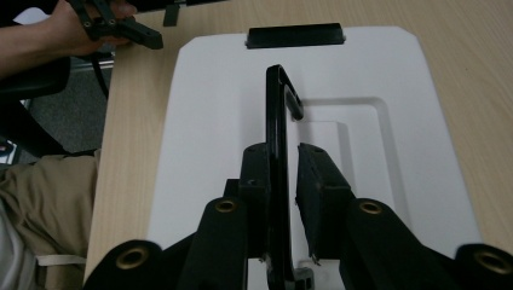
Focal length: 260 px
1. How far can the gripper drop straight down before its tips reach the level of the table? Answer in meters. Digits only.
0.182
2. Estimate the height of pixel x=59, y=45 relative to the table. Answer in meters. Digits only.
0.055
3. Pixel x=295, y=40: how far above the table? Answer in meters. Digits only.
0.143
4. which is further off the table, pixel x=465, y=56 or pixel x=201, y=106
pixel x=201, y=106
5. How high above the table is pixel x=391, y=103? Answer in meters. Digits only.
0.139
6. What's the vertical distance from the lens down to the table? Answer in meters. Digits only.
0.289
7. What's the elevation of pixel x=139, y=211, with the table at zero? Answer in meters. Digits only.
0.000
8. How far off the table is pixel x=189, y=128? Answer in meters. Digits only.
0.144
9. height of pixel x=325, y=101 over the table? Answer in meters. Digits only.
0.139
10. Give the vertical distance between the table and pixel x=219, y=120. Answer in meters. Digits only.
0.144
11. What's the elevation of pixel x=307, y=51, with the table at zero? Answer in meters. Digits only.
0.142
